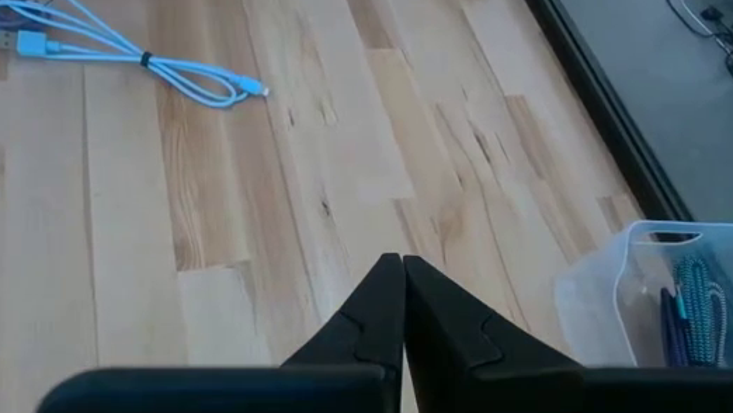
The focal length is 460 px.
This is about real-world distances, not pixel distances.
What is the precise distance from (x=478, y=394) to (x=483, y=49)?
0.45m

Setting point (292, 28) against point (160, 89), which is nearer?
point (160, 89)

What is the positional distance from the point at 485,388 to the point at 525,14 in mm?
538

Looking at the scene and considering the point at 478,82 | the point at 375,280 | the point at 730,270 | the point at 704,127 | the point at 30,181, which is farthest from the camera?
the point at 704,127

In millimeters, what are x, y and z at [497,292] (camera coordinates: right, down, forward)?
(96, 63, 338)

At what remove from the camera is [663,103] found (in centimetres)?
213.2

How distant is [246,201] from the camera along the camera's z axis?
0.30 m

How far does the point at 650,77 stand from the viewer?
7.212ft

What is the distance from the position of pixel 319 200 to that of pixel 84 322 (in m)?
0.16

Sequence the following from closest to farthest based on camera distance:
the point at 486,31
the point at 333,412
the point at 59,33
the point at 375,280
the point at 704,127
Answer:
1. the point at 333,412
2. the point at 375,280
3. the point at 59,33
4. the point at 486,31
5. the point at 704,127

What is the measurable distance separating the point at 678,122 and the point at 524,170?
2.17m

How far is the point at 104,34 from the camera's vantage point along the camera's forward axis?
0.32 metres

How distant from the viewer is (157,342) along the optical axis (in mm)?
252

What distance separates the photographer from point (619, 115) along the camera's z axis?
0.45 metres

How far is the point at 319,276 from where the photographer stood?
29.9cm

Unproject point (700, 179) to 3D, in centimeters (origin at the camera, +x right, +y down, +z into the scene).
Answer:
(142.5, -11.7, 196.1)

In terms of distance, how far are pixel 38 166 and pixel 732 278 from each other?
49.0cm

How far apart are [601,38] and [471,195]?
2.28 meters

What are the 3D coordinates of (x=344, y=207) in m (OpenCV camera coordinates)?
(-0.016, 0.000, 0.328)

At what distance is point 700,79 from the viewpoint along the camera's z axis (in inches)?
91.80

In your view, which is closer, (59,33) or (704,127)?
(59,33)

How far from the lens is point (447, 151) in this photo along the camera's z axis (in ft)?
1.26

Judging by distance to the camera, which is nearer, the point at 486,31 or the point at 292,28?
the point at 292,28
